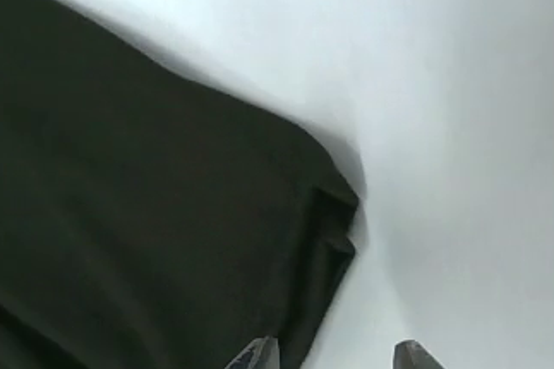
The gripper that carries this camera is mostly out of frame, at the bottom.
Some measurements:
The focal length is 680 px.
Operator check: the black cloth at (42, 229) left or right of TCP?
left
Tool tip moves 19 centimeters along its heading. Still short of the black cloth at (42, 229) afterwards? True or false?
false
